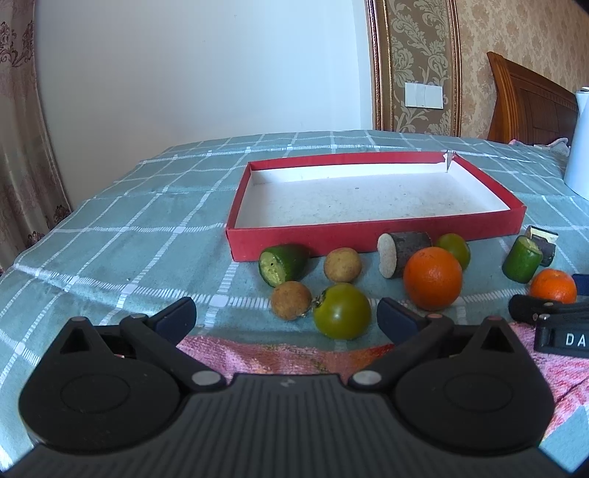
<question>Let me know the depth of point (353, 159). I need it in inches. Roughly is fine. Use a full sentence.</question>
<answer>The range from the camera to point (353, 159) is 15 inches.</answer>
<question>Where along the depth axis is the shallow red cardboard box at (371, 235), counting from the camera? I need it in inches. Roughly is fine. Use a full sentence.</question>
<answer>Looking through the camera, the shallow red cardboard box at (371, 235) is about 9 inches away.</answer>
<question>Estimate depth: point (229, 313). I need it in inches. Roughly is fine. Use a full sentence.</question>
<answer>Point (229, 313) is at a depth of 7 inches.</answer>
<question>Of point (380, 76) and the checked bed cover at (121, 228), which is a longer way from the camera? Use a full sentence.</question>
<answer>In terms of distance to the camera, between point (380, 76) and the checked bed cover at (121, 228) the larger belongs to point (380, 76).</answer>
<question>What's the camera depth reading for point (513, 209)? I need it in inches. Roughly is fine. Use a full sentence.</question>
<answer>The scene depth at point (513, 209) is 8 inches.</answer>
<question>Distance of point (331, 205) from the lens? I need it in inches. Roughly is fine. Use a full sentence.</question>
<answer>Point (331, 205) has a depth from the camera of 12 inches.</answer>
